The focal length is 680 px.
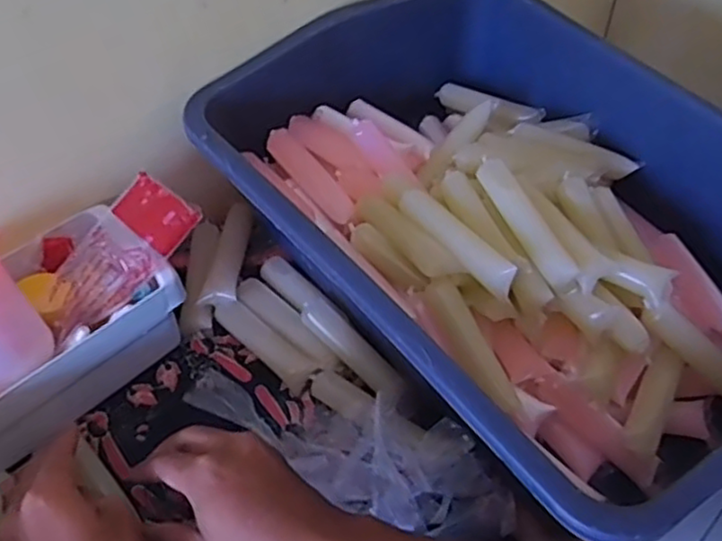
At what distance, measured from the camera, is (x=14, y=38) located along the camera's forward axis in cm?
47.3

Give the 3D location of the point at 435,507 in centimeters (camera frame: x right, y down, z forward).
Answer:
(5.5, 17.4, 49.5)

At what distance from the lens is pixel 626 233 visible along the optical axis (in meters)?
0.552

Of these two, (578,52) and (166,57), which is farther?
(578,52)

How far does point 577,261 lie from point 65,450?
383mm

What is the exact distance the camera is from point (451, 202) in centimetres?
55.1

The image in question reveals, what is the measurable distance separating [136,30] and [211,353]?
0.261 meters

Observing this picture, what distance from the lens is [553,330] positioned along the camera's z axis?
520mm

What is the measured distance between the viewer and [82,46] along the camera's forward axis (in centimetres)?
50.3

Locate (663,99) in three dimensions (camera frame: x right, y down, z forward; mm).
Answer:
(261, -148, 571)

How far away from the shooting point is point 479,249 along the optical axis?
491 mm

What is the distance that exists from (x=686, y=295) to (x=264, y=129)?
0.390 m

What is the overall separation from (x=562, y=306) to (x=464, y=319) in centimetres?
7.9

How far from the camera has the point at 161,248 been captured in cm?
52.4

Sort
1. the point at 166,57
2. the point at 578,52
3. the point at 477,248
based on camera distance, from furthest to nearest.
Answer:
the point at 578,52, the point at 166,57, the point at 477,248

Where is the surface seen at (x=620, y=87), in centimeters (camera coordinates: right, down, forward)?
(23.4, -16.5, 60.0)

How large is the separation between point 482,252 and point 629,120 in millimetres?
228

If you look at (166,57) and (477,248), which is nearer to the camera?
(477,248)

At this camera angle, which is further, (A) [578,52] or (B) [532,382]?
(A) [578,52]

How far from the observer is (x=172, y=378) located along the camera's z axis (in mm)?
575

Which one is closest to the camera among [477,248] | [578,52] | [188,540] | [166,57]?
[188,540]

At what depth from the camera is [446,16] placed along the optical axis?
0.684 m

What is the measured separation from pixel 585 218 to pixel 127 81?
37.6 centimetres
